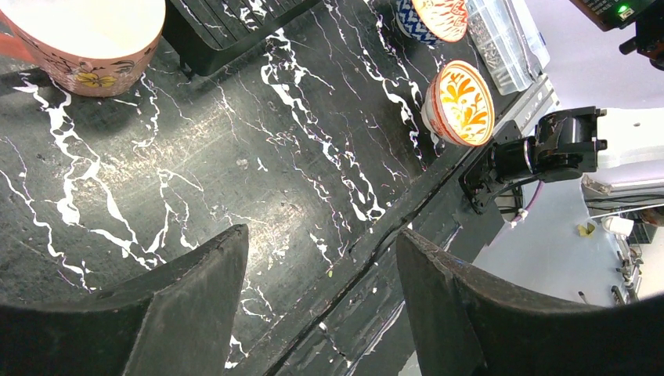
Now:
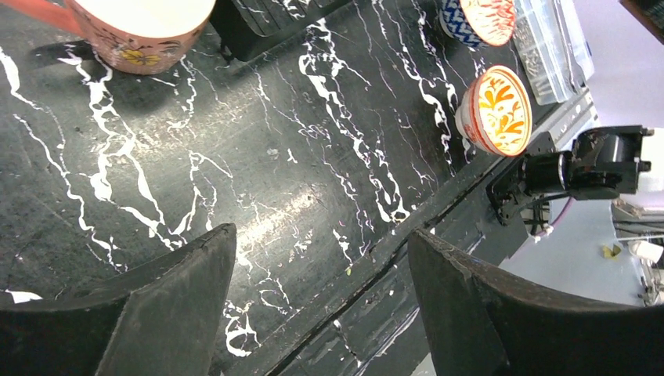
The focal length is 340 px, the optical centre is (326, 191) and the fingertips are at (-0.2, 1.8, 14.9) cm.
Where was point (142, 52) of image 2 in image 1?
[96, 74]
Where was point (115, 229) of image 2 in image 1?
[86, 252]
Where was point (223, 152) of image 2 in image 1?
[192, 166]
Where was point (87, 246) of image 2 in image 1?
[58, 272]
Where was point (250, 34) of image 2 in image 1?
[207, 49]
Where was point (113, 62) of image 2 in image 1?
[71, 86]
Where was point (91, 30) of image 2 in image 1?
[41, 56]
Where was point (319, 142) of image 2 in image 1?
[287, 149]
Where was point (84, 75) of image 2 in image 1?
[42, 102]
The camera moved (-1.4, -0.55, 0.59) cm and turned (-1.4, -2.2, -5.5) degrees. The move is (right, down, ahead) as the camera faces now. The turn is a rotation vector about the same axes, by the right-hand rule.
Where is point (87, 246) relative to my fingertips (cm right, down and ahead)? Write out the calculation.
Same point in image 1: (58, 272)
Lens distortion: small
Without the rotation = (58, 272) rotated by (1.4, 2.2, 5.5) degrees = (74, 237)
Shift in x = 74 - 87 = -13 px
Pixels from centre = 74 - 326 = -252 px
Depth = (focal length * move right - pixels from centre * move ahead) / shift = (340 * (-1.4) - (-252) * 0.59) / (-13) = (-476 - (-148.68)) / (-13) = -327.32 / (-13) = 25.2 cm
Right of the camera ≈ -18.0 cm
Down from the camera ≈ 4.2 cm
Offset = (right, down, depth) - fingertips = (-18.0, 4.2, 25.2) - (-0.2, 1.8, 14.9) = (-17.8, 2.4, 10.3) cm
Between the fingers? no
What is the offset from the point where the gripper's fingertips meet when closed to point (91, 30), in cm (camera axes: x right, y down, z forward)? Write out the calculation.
Same point in image 1: (41, 56)
Lens distortion: small
Without the rotation = (41, 56) rotated by (1.4, 2.2, 5.5) degrees = (74, 25)
Shift in x = 74 - 91 = -17 px
Pixels from centre = 74 - 326 = -252 px
Depth = (focal length * move right - pixels from centre * move ahead) / shift = (340 * (-1.4) - (-252) * 0.59) / (-17) = (-476 - (-148.68)) / (-17) = -327.32 / (-17) = 19.3 cm
Right of the camera ≈ -13.6 cm
Down from the camera ≈ -9.2 cm
Offset = (right, down, depth) - fingertips = (-13.6, -9.2, 19.3) - (-0.2, 1.8, 14.9) = (-13.4, -11.0, 4.4) cm
Between the fingers? no
